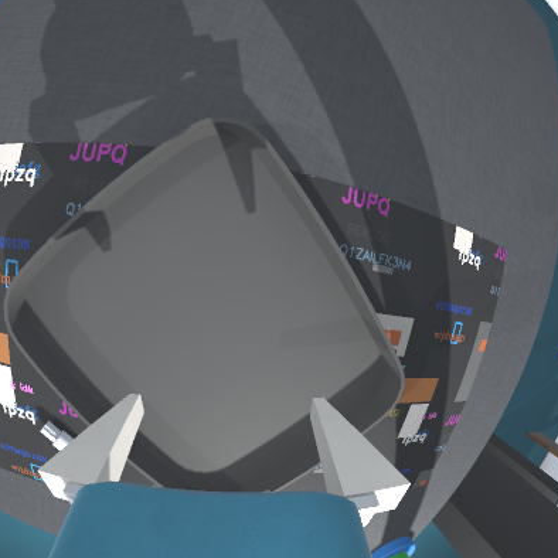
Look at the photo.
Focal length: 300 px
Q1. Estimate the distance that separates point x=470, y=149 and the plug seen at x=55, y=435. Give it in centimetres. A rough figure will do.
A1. 46cm.

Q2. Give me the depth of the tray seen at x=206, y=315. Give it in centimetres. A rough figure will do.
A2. 20cm.

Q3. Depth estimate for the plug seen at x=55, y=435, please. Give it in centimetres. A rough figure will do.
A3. 17cm.

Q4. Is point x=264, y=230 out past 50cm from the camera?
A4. No.

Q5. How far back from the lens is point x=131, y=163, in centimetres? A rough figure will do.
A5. 17cm.

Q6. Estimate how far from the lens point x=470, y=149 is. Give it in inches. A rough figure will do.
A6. 9in.

